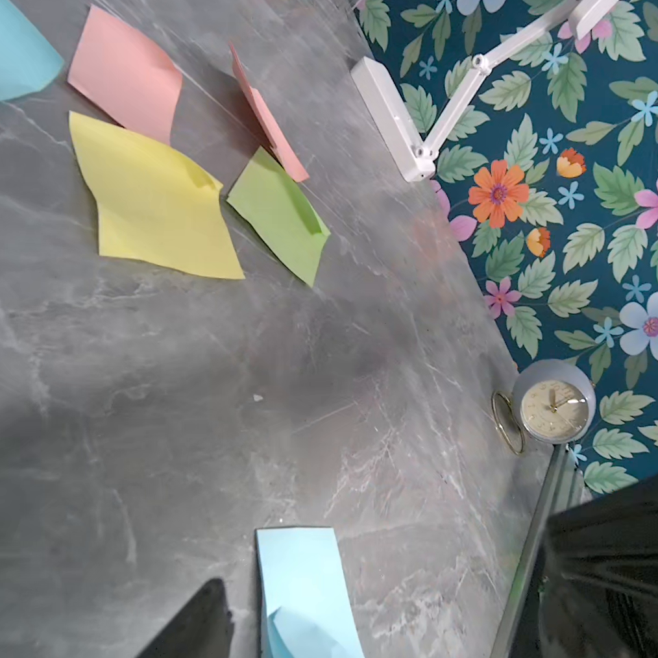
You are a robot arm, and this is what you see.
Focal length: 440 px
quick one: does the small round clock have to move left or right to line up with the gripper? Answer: Left
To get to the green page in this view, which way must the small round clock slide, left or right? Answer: Left
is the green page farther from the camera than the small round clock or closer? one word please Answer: Closer
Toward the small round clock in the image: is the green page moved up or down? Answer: Down
